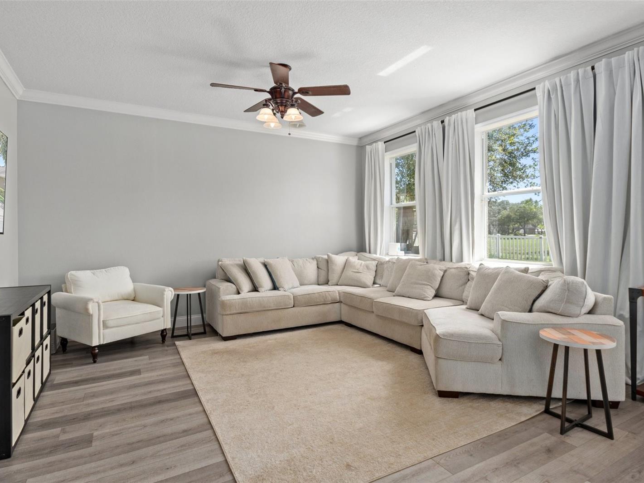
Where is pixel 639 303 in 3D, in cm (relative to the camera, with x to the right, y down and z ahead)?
(249, 49, 288)

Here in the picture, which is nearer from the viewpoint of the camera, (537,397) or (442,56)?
(537,397)

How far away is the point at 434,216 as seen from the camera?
4931mm

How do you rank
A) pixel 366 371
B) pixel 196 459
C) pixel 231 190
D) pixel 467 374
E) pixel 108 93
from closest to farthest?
pixel 196 459, pixel 467 374, pixel 366 371, pixel 108 93, pixel 231 190

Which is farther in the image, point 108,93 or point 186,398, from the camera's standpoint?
point 108,93

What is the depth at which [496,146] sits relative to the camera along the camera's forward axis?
4414 millimetres

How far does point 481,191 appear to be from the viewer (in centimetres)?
456

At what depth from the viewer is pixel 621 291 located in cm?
298

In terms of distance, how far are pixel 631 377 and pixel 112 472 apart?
11.3 feet

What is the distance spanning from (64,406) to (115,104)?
3.57 meters

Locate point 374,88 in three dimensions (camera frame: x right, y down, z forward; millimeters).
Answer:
(596, -1727, 4245)

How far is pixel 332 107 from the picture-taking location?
490 cm

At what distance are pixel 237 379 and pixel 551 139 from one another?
361 cm

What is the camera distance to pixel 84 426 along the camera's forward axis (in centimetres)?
247

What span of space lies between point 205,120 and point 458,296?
160 inches

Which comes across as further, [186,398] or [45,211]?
[45,211]

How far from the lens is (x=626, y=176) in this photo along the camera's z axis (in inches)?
117

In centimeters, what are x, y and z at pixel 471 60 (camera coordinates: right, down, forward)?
(142, -172, 355)

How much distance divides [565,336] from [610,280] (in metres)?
1.13

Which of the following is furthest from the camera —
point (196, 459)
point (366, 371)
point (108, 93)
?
point (108, 93)

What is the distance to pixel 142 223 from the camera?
196 inches

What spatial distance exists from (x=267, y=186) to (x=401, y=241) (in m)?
2.27

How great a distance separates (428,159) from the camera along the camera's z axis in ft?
16.4
